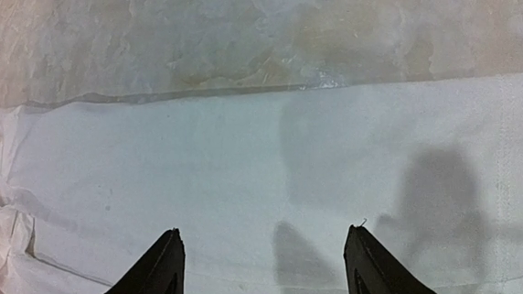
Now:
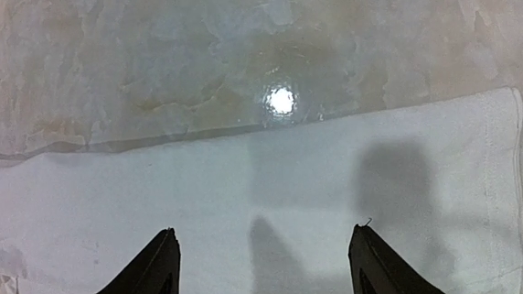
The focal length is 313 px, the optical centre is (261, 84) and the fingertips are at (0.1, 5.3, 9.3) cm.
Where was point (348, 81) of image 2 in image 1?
[395, 53]
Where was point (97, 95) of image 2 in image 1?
[143, 73]
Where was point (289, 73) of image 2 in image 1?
[335, 45]
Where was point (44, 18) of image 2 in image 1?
[92, 4]
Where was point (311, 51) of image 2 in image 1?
[357, 24]
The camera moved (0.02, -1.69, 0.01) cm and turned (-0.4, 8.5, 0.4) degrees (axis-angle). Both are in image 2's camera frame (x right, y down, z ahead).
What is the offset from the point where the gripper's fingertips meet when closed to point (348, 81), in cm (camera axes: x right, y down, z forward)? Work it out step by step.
Same point in image 1: (395, 53)
Lens distortion: too large to triangulate
Estimated depth ≈ 16.7 cm
Right of the camera ≈ 4.8 cm
Down from the camera ≈ -0.2 cm
Offset = (right, down, depth) − fingertips = (4.8, -0.2, 16.7) − (0.1, 5.3, 9.3) = (4.7, -5.5, 7.4) cm
Would the fingertips close on that exact spot? no
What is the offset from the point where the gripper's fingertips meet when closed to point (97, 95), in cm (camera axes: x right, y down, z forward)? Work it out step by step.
Same point in image 1: (143, 73)
Lens distortion: too large to triangulate
Estimated depth ≈ 20.2 cm
Right of the camera ≈ -11.7 cm
Down from the camera ≈ 0.8 cm
Offset = (right, down, depth) − fingertips = (-11.7, 0.8, 20.2) − (0.1, 5.3, 9.3) = (-11.8, -4.5, 10.9) cm
Would the fingertips close on that exact spot? no
